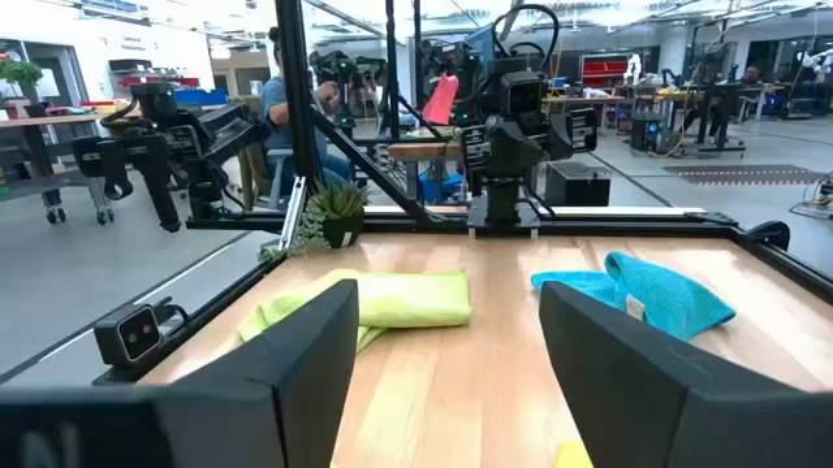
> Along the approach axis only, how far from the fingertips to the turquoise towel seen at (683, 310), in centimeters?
27.6
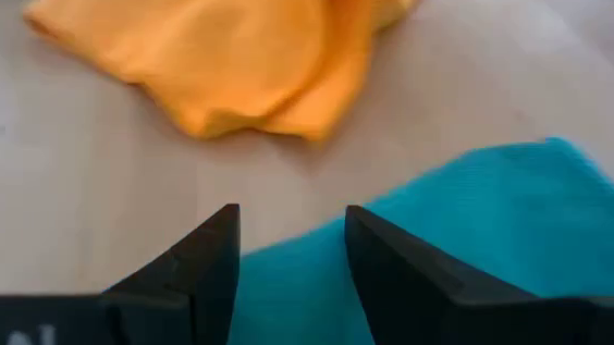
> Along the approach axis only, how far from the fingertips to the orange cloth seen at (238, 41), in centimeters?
9.2
